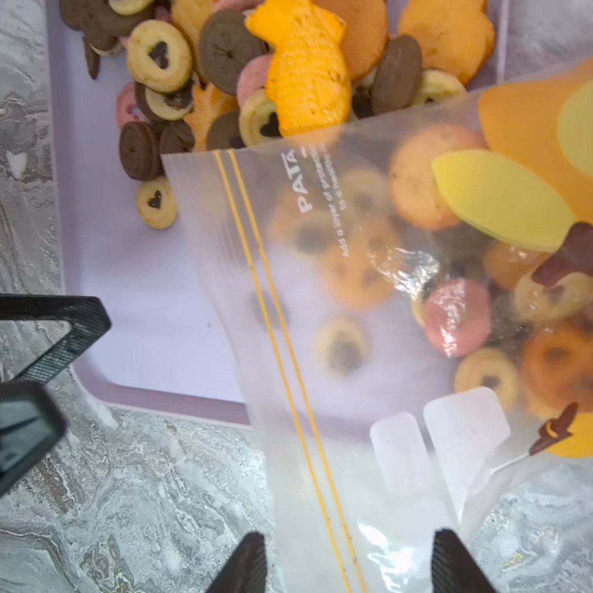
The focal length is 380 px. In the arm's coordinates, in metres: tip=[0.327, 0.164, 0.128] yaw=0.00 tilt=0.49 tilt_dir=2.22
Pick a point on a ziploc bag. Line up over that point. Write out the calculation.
Ziploc bag: pixel (536, 283)
Spot straight below the gripper: (413, 418)
Offset right in the picture ≈ 0.049 m
Offset up in the picture ≈ 0.064 m
Picture right, in the arm's axes = (cos(yaw), sin(yaw)) = (cos(0.00), sin(0.00)) = (1.000, 0.000)
Picture up, in the arm's axes = (-sin(yaw), cos(yaw)) = (0.000, 1.000)
Move = offset right · picture right + offset up · picture up = 0.049 · (1.000, 0.000) + 0.064 · (0.000, 1.000) = (0.049, 0.064) m
New position = tip + move = (0.327, 0.164) + (0.049, 0.064) = (0.376, 0.228) m
Distance to move = √(0.049² + 0.064²) = 0.081 m
Lined up already (within 0.02 m)? 0.081 ≥ 0.02, so no
